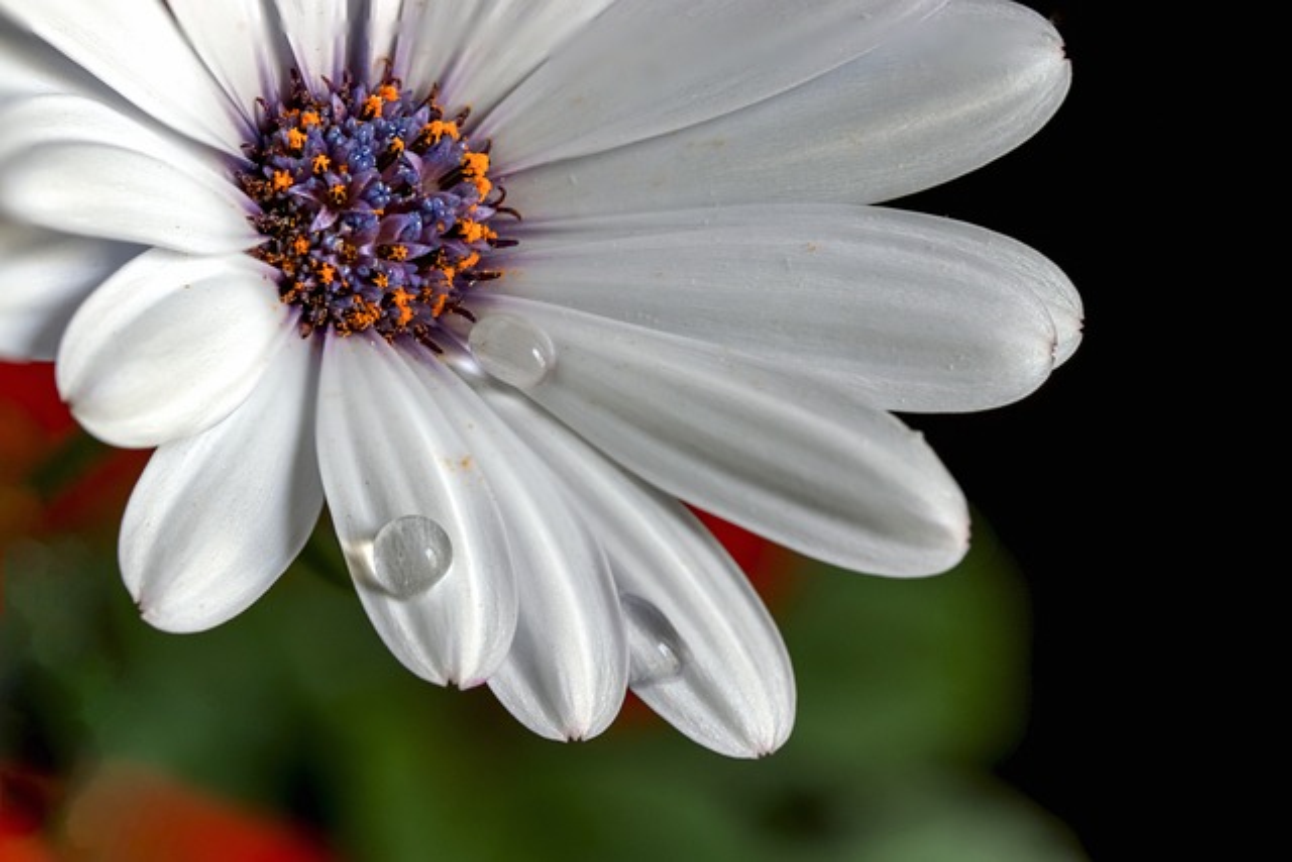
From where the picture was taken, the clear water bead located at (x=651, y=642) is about 11 centimeters away.
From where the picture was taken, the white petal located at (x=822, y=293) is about 11 centimeters away.
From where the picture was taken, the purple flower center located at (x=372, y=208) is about 12 centimeters away.
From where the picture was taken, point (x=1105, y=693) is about 15 centimeters away.
